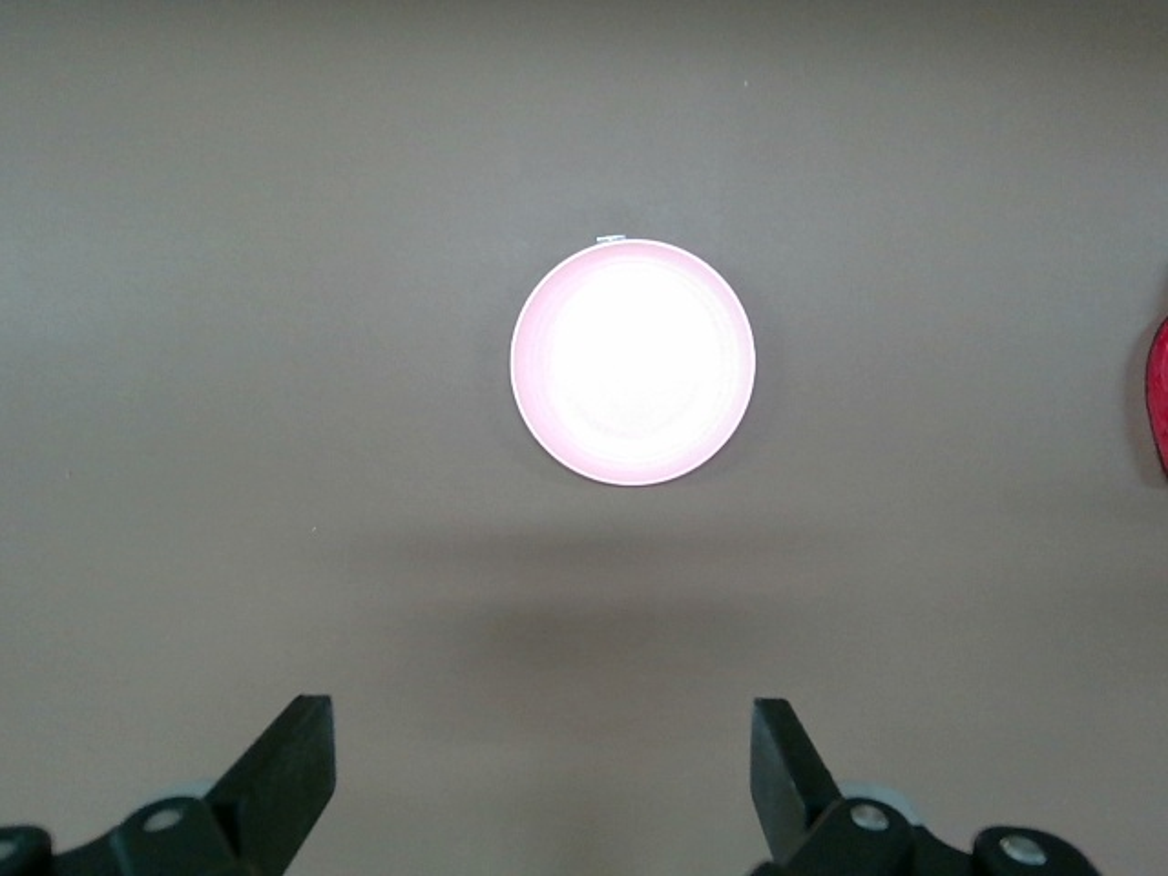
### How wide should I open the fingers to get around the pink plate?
My estimate is 19.8 cm.

